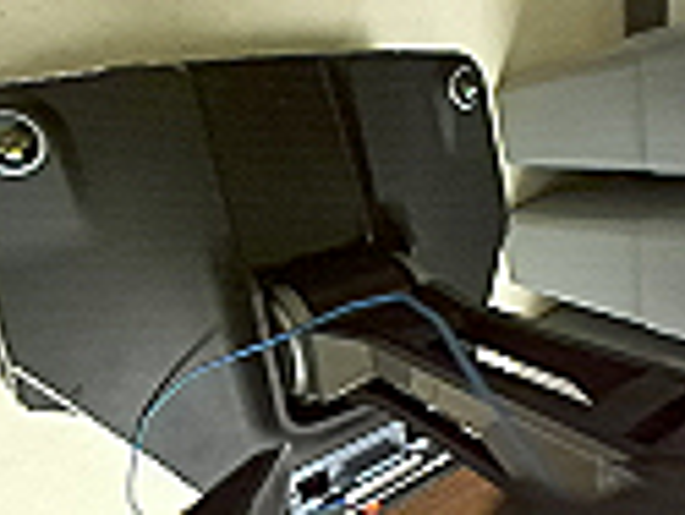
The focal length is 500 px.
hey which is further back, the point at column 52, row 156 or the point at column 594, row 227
the point at column 594, row 227
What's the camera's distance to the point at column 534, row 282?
around 116.0 centimeters
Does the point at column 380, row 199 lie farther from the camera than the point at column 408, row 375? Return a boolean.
true
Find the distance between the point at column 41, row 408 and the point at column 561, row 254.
around 95.3 centimeters
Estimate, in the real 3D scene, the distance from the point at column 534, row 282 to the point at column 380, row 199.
around 68.5 centimeters
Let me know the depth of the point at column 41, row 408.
around 50.6 centimeters
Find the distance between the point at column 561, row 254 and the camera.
around 104.6 centimeters
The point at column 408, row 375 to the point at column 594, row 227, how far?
around 74.5 centimeters
